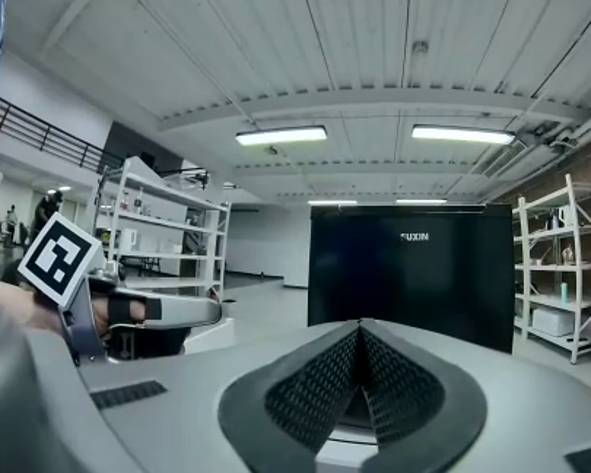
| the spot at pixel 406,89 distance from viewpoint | 5.7ft. |
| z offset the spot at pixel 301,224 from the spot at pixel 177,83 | 11.7ft. |
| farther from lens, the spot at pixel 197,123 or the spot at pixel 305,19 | The spot at pixel 197,123. |
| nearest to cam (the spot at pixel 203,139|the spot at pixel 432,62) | The spot at pixel 432,62. |
